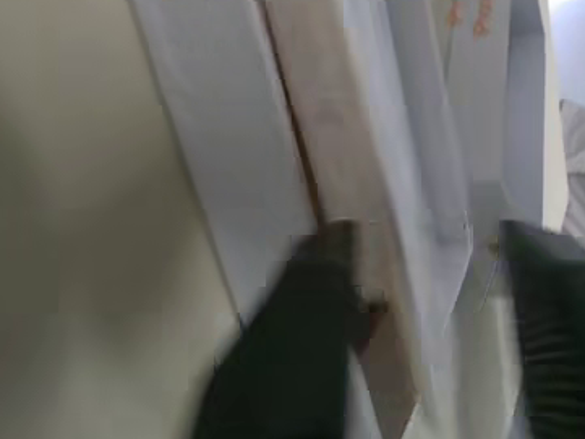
[request] i need the depth for the surface at (375, 217)
(in centimetres) Just the number.
[reply] 10.6
[request] i need the depth for the surface at (339, 0)
(in centimetres) Just the number.
[reply] 9.6
[request] i need the depth for the surface at (28, 417)
(in centimetres) Just the number.
[reply] 8.1
[request] i need the depth for the surface at (452, 46)
(in centimetres) Just the number.
[reply] 27.5
[request] i need the depth for the surface at (136, 355)
(in centimetres) Just the number.
[reply] 9.7
[request] i need the depth for the surface at (5, 345)
(in centimetres) Just the number.
[reply] 7.9
[request] distance camera the surface at (175, 311)
(in centimetres) Just the number.
[reply] 10.4
[request] Based on this photo, what's the distance between the surface at (136, 355) and the surface at (175, 311)? (in centimetres) Just the number.
[reply] 1.0
